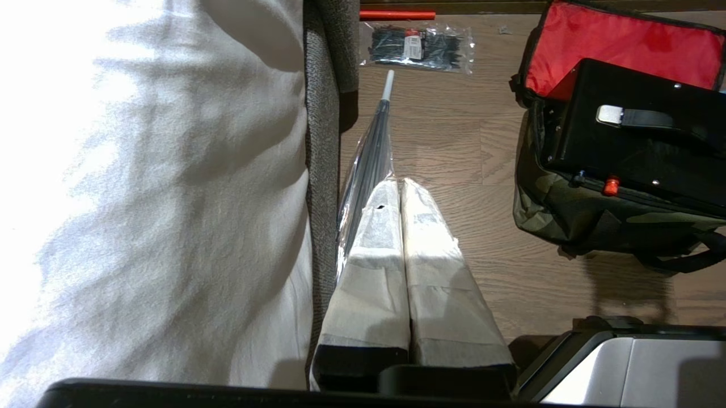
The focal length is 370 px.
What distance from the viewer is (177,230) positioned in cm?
14.5

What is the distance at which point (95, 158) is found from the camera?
0.391ft

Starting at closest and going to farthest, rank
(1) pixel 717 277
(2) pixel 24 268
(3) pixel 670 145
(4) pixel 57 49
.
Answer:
(2) pixel 24 268 → (4) pixel 57 49 → (3) pixel 670 145 → (1) pixel 717 277

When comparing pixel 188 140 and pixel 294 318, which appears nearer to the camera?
pixel 188 140

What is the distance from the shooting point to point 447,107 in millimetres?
713

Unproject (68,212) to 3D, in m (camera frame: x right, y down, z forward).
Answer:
(-0.088, 0.001, 0.110)

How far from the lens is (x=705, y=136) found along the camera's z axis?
51.3 centimetres

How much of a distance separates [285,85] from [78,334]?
8.54 inches

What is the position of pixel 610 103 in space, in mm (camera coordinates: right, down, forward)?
(365, -152, 530)

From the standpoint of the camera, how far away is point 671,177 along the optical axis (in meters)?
0.510

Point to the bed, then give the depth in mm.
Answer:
[153, 187], 136 mm

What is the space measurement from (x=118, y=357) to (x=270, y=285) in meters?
0.123

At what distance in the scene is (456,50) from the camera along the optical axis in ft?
2.405

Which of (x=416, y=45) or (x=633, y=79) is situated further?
(x=416, y=45)

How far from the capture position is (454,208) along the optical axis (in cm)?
66.9

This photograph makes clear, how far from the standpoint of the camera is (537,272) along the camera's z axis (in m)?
0.635

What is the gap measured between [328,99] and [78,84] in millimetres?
367

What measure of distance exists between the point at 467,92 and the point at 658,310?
1.667 feet
